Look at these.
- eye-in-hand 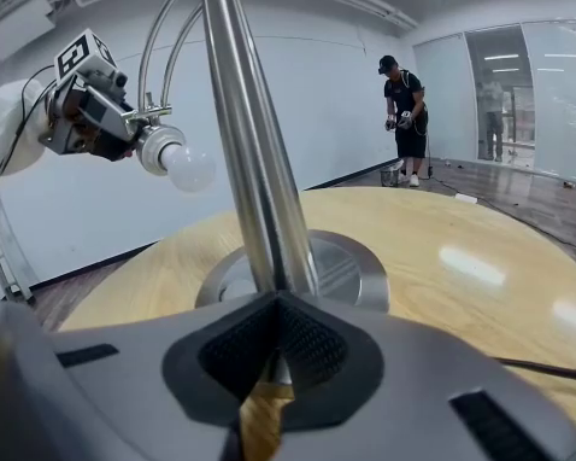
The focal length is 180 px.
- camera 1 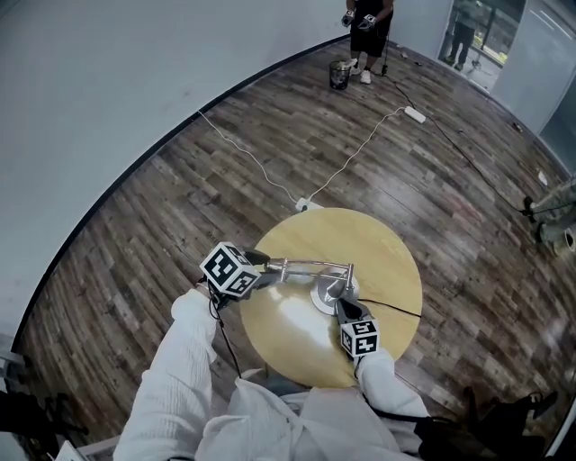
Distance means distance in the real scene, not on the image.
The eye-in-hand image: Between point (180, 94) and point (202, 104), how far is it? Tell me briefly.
The distance from point (202, 104) to point (180, 94) is 28 cm.
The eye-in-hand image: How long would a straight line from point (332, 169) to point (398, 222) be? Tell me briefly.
The distance of point (332, 169) from point (398, 222) is about 261 cm.
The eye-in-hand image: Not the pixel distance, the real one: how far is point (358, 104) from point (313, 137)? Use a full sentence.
The segment joining point (358, 104) and point (313, 137) has a length of 107 cm.
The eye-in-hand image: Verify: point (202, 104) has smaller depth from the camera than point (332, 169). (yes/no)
Yes
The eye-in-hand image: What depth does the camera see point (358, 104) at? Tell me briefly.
Point (358, 104) is at a depth of 242 cm.
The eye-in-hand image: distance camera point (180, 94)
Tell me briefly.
Point (180, 94) lies at roughly 145 cm from the camera.
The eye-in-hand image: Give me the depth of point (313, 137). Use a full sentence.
Seen from the camera, point (313, 137) lies at a depth of 231 cm.
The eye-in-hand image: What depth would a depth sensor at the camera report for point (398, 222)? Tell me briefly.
Looking through the camera, point (398, 222) is about 23 cm away.
